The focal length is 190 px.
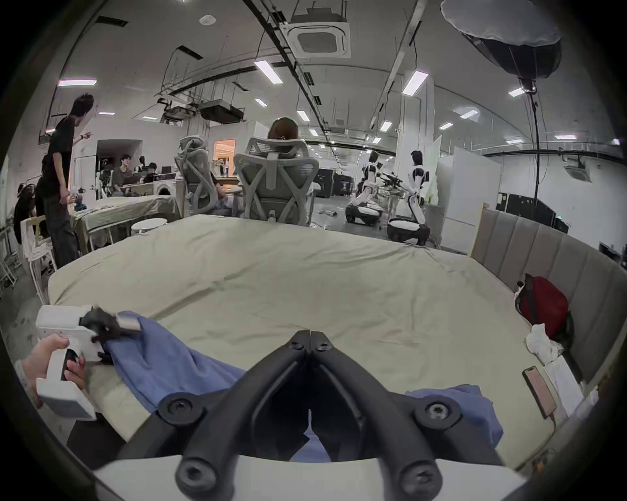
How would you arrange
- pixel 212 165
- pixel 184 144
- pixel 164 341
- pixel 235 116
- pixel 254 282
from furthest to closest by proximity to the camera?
1. pixel 235 116
2. pixel 212 165
3. pixel 184 144
4. pixel 254 282
5. pixel 164 341

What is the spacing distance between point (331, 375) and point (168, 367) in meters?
0.308

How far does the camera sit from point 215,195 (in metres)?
1.482

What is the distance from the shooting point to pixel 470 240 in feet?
8.037

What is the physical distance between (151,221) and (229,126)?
7.076 metres

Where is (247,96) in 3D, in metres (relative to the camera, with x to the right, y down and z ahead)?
(-2.877, -6.747, 5.960)

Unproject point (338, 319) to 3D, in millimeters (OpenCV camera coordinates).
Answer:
(55, 153, 392)

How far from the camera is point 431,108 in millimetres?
3930

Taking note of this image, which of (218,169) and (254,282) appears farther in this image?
(218,169)

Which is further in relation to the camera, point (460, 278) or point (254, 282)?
point (460, 278)

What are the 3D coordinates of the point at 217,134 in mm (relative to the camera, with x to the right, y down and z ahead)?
(-3948, -4766, 6014)

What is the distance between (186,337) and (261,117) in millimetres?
8934

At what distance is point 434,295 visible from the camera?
0.514 m

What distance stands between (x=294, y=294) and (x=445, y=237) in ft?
10.334

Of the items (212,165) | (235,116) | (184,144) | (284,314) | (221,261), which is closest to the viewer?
(284,314)

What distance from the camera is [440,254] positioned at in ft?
3.036

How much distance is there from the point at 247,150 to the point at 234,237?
546 mm

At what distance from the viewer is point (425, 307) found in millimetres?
449

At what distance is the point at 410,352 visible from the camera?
0.305m

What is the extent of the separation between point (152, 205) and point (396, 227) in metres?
3.231

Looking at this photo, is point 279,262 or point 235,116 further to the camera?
point 235,116

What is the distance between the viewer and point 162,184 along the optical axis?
2007 mm

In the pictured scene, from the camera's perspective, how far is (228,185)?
6.105ft
